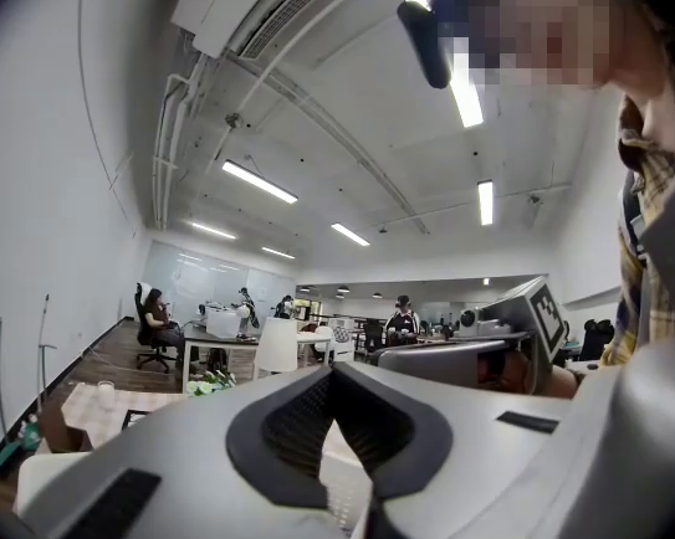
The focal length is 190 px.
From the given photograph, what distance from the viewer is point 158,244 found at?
393.0 cm

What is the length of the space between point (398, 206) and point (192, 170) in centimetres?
454.6

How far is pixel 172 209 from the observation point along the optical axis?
402.7 centimetres

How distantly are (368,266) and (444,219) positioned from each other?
2365mm

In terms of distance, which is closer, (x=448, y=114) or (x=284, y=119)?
(x=448, y=114)

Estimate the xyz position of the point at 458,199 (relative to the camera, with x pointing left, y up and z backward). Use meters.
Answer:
(-2.237, 1.298, -3.026)

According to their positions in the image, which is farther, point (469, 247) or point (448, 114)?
point (469, 247)

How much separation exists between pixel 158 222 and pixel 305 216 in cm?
392.5

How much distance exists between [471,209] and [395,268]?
2285 mm

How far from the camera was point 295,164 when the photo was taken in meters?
2.990

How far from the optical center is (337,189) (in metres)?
3.533

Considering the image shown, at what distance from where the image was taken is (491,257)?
11.028 ft

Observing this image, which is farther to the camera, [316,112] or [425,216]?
[425,216]

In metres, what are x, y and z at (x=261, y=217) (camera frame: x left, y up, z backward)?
(2.243, 1.544, -5.188)

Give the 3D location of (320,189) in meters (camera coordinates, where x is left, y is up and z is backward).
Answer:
(0.346, 1.635, -3.608)

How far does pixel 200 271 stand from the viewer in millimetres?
4710

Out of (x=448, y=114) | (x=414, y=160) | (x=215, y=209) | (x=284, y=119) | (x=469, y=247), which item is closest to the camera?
(x=448, y=114)

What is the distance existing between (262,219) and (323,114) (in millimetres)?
4062

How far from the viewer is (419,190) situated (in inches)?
119.91

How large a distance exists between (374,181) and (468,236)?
2525 mm

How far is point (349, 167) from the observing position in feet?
9.469

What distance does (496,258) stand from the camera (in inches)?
129.51

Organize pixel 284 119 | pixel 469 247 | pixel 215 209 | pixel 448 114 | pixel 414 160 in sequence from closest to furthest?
pixel 448 114 → pixel 284 119 → pixel 414 160 → pixel 469 247 → pixel 215 209
